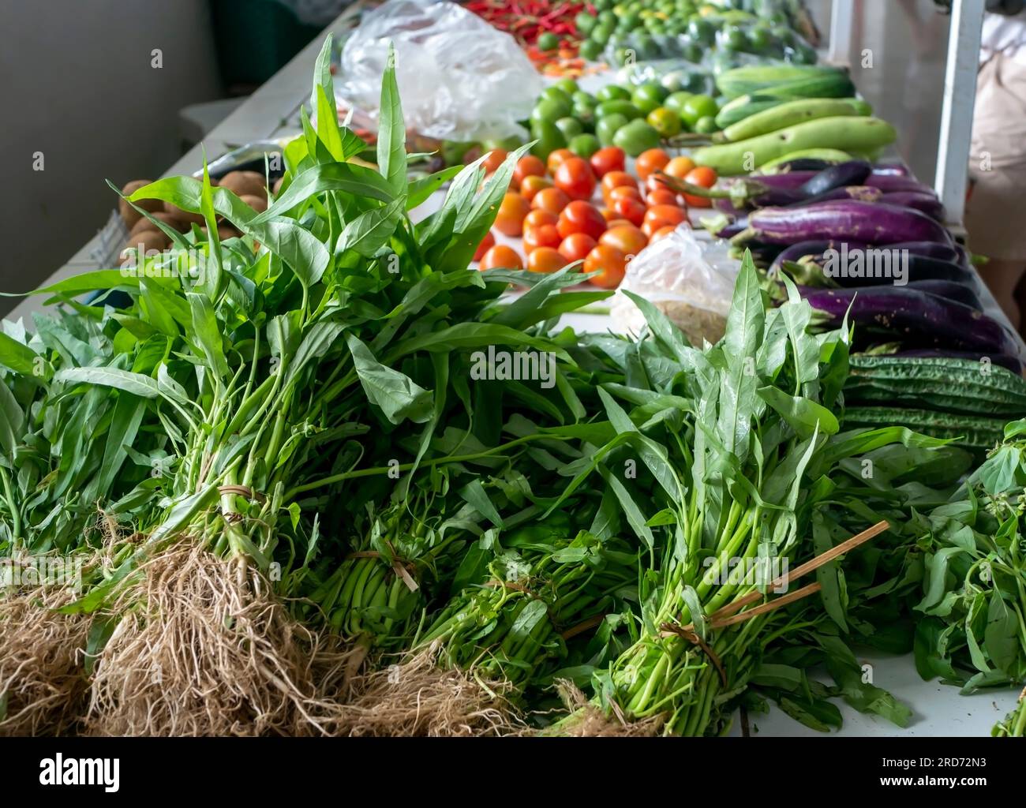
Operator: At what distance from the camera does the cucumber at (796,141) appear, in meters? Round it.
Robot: 1.88 meters
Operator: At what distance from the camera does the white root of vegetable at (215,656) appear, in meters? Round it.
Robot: 0.98 meters
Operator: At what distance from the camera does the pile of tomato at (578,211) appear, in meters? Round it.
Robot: 1.69 meters
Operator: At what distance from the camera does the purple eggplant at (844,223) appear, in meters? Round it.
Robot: 1.55 meters
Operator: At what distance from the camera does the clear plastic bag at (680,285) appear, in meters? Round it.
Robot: 1.46 meters
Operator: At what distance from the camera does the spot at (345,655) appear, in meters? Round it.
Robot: 1.02 meters
